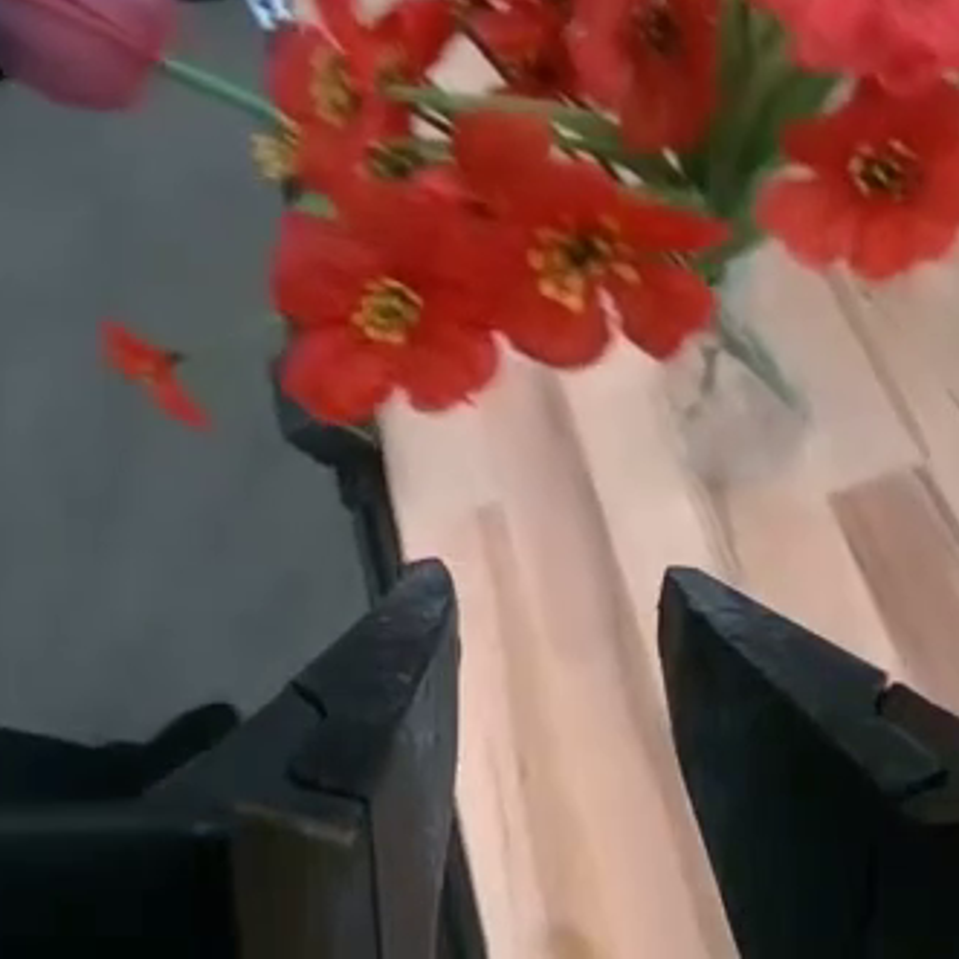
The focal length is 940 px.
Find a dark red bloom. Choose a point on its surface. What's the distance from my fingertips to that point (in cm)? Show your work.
Where the fingertips would meet: pixel (578, 599), depth ≈ 10.9 cm
Dark red bloom: pixel (902, 181), depth ≈ 15.6 cm
Ahead = object depth - fingertip depth = 15.6 - 10.9 = 4.7 cm
Right of the fingertips ≈ 5.9 cm
Down from the fingertips ≈ -6.2 cm
Total distance = √(ahead² + right² + down²) = √(4.7² + 5.9² + (-6.2)²) = 9.8 cm
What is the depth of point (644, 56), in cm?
18.5
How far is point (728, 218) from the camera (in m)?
0.20
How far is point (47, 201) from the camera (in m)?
2.02
